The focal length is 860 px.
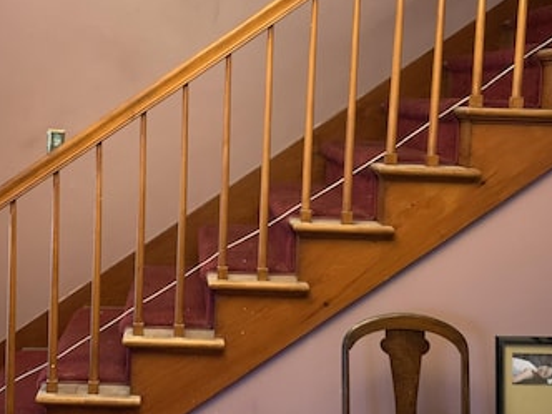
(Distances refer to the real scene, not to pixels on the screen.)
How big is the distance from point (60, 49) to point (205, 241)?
41.0 inches

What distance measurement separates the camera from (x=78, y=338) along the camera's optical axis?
3.13m

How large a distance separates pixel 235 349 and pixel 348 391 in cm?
36

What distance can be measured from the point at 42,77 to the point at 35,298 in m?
0.92

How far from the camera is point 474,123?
2588 millimetres

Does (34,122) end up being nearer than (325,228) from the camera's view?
No

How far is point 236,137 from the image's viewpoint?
11.7 feet

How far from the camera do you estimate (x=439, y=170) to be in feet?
8.43

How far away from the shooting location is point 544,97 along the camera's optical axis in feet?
8.67

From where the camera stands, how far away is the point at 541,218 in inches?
105

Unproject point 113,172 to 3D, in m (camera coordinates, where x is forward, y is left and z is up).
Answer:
(3.54, 0.67, 0.15)

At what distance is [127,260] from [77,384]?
977mm

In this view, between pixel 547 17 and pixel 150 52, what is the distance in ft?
5.12

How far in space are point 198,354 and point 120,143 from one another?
1.25 meters

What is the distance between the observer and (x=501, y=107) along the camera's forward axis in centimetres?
267

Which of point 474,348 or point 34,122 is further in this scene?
point 34,122

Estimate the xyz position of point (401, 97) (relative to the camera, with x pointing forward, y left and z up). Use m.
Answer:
(3.64, -0.53, 0.46)

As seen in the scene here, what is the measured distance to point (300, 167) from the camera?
3.64 meters

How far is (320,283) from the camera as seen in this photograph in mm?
2601

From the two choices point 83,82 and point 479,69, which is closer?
point 479,69

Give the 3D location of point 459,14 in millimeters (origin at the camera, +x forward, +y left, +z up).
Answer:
(3676, -781, 823)
